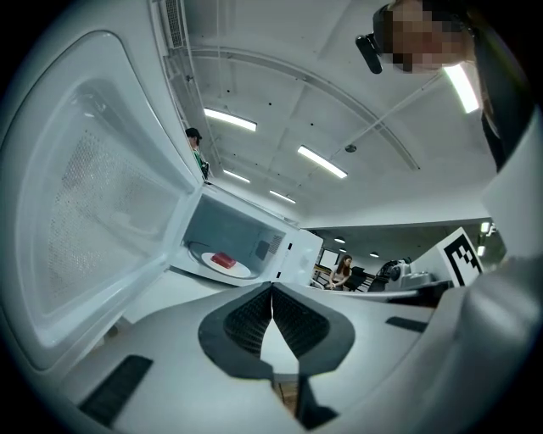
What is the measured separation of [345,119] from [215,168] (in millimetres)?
5741

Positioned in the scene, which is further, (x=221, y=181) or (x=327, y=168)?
(x=221, y=181)

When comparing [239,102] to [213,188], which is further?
[239,102]

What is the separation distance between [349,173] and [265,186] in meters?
3.799

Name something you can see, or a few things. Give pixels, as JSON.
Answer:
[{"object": "open door", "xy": [102, 203]}]

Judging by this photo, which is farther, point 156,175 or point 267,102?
point 267,102

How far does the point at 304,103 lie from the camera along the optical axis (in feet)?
7.066

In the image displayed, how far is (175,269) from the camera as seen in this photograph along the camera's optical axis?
0.290m

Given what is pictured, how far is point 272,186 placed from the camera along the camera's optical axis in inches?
240.07

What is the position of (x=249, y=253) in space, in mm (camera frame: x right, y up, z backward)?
(-115, -182, -600)

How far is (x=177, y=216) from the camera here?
0.230 metres

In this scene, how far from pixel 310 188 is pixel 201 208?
16.969 feet

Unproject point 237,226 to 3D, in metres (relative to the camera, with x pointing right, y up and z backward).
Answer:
(-0.163, -0.048, -0.584)

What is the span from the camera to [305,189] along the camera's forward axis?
537.1cm

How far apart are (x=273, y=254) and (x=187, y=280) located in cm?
26.9

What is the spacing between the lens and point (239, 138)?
3.960 meters

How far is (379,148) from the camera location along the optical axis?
217.8 centimetres

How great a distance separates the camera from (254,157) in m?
4.765
